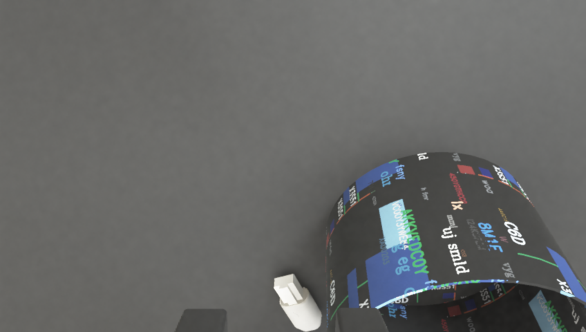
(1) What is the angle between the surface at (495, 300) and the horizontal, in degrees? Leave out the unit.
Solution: 89
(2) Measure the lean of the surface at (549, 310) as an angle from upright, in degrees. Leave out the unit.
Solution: 1
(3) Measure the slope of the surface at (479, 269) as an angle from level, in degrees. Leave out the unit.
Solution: 90
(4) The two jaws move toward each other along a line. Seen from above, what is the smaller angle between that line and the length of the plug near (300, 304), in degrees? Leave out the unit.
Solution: 67
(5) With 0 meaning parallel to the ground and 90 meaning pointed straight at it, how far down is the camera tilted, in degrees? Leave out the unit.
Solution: 54
